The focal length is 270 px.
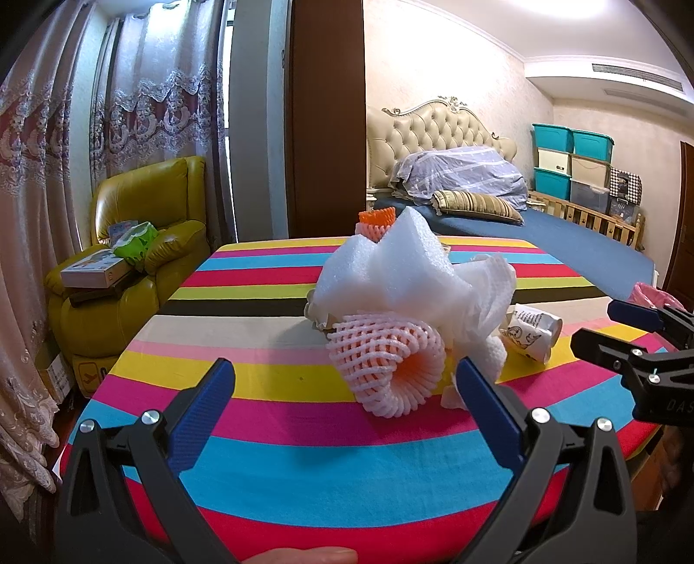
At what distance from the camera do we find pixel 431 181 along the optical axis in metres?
1.724

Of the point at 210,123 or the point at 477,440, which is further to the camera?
the point at 210,123

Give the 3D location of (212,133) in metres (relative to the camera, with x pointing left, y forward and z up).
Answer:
(0.908, 1.432, 1.022)

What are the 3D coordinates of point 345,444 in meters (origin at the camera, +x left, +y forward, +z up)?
(0.000, 0.174, -0.119)

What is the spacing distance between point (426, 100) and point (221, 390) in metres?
2.721

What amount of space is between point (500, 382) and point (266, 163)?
162.0cm

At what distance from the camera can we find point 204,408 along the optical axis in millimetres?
81

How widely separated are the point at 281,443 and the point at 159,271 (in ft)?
3.448

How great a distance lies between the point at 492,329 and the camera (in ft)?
0.636

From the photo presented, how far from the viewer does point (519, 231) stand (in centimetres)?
125.0

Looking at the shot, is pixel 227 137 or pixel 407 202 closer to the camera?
pixel 227 137

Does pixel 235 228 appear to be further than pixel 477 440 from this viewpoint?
Yes

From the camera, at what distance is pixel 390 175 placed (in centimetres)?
205.1

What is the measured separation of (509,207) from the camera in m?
1.375

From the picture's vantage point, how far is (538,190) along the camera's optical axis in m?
2.819

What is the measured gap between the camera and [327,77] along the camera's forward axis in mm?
690

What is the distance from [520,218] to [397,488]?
1676 mm

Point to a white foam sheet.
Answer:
[391, 269]

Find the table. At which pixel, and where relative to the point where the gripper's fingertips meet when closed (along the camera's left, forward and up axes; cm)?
(347, 473), offset (-0.1, 2.1, -9.6)

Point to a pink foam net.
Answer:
[388,365]
